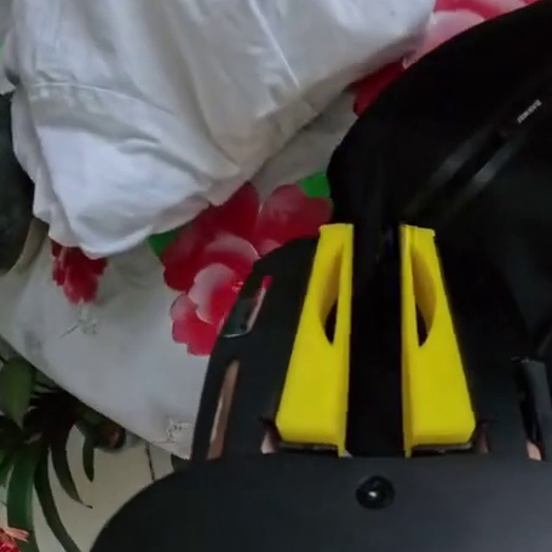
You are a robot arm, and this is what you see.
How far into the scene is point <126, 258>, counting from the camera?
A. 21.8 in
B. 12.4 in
B
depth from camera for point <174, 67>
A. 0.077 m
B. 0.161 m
B
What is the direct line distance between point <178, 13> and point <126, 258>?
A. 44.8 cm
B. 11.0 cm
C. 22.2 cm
C
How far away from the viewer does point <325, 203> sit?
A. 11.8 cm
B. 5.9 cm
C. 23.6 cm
C
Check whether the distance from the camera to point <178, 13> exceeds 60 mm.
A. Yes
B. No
A
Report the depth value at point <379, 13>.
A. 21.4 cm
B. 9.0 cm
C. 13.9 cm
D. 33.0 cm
C
